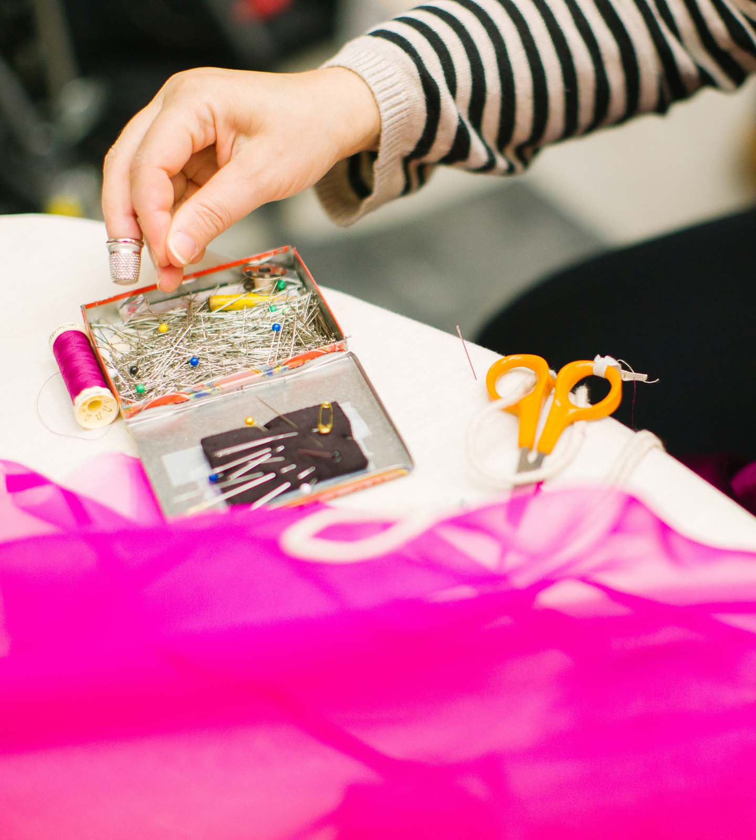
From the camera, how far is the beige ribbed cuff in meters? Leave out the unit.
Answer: 0.630
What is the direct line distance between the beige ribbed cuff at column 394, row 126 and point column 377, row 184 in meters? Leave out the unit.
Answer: 0.038
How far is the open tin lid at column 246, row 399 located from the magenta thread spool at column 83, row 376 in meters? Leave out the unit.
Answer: 0.078
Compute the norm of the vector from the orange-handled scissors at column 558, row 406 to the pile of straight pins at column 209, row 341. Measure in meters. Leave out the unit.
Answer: 0.178
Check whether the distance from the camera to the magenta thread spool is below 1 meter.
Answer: yes
